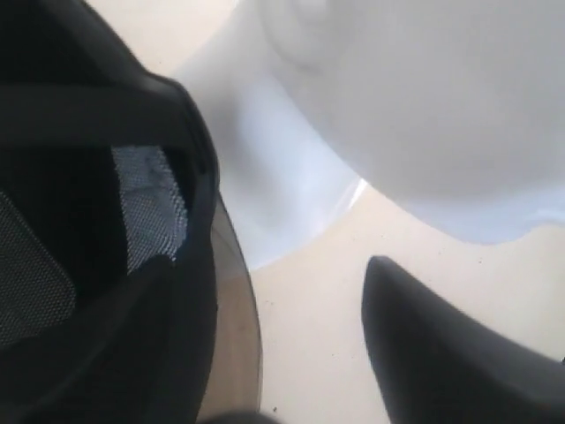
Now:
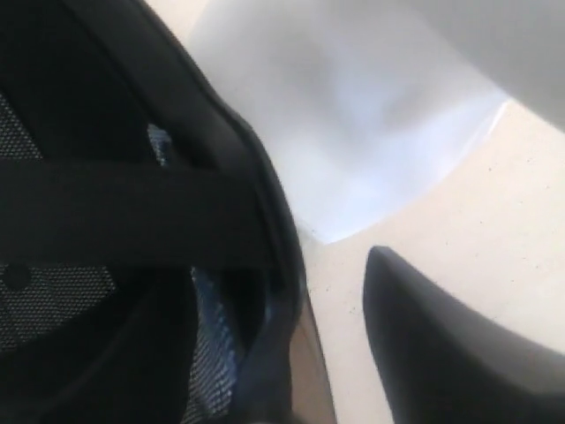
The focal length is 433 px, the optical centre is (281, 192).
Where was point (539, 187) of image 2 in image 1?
[396, 249]
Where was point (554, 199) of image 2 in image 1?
[407, 259]
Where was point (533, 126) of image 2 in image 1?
[393, 204]
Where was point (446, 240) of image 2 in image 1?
[327, 284]
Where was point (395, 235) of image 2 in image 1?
[289, 276]
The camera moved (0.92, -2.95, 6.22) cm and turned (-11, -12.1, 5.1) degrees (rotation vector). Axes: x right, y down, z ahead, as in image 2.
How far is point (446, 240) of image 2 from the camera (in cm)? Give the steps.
Match in image 1: (327, 284)
Lens distortion: small
Without the rotation = (327, 284) rotated by (11, 12.1, -5.1) degrees = (426, 193)
Shift in y = 193 - 240 = -47 px
Pixels from centre = 193 - 192 = 1 px
Depth = (focal length * move down - pixels from centre * move ahead) / shift = (433 * (-2.95) - 1 * 6.22) / (-47) = (-1277.35 - 6.22) / (-47) = -1283.57 / (-47) = 27.3 cm
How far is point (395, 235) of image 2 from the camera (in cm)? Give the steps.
Match in image 1: (289, 276)
Lens distortion: small
Without the rotation = (289, 276) rotated by (11, 12.1, -5.1) degrees = (385, 188)
Shift in y = 188 - 235 = -47 px
Pixels from centre = 188 - 192 = -4 px
Depth = (focal length * move down - pixels from centre * move ahead) / shift = (433 * (-2.95) - (-4) * 6.22) / (-47) = (-1277.35 - (-24.88)) / (-47) = -1252.47 / (-47) = 26.6 cm
